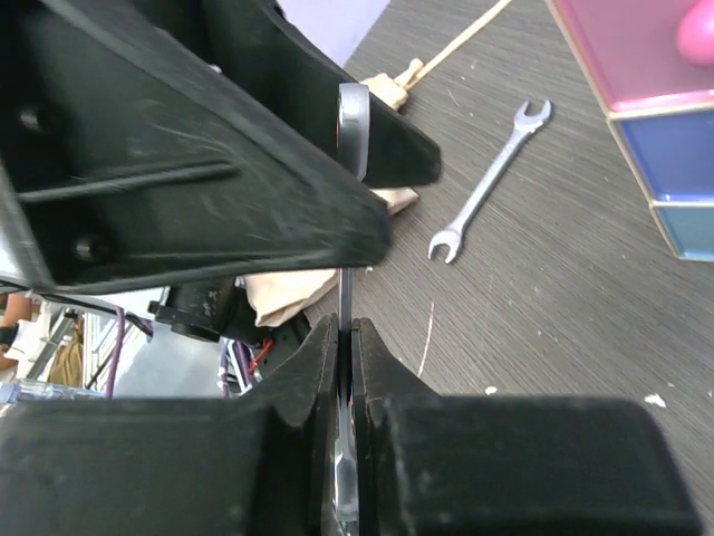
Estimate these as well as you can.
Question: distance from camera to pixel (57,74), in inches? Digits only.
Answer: 3.6

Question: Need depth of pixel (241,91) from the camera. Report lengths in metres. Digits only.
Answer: 0.089

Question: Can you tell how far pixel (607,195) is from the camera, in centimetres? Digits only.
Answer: 32.5

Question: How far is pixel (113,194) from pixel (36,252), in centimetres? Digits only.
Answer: 2.1

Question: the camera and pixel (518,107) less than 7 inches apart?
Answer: Nope

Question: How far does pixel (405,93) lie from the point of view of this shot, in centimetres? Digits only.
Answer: 50.0

